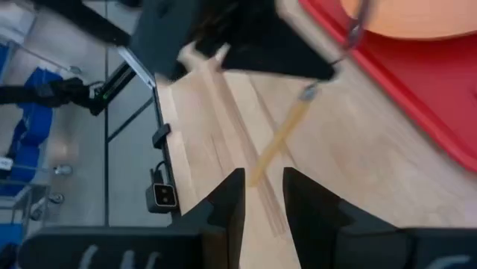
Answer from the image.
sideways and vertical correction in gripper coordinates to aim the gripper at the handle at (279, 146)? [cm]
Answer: right by 5.0 centimeters and down by 8.6 centimeters
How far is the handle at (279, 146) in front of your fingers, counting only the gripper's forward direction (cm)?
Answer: 24.0 centimeters
